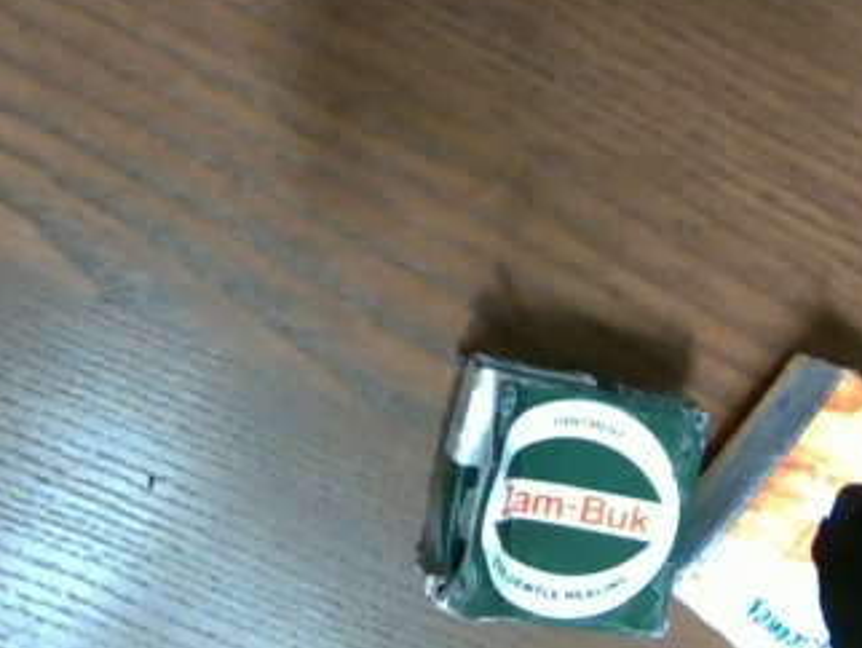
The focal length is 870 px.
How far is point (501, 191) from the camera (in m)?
0.240
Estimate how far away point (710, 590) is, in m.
0.222
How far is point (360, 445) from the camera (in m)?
0.239
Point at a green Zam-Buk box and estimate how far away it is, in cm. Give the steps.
Pixel: (563, 480)
Edges: (433, 476), (679, 529)
Size in the image = sqrt((679 - 433)**2 + (529 - 476)**2) = 252 px
Real size ~ 6.3 cm
Depth = focal length * real size / size in the image = 870 * 6.3 / 252 = 21.8 cm
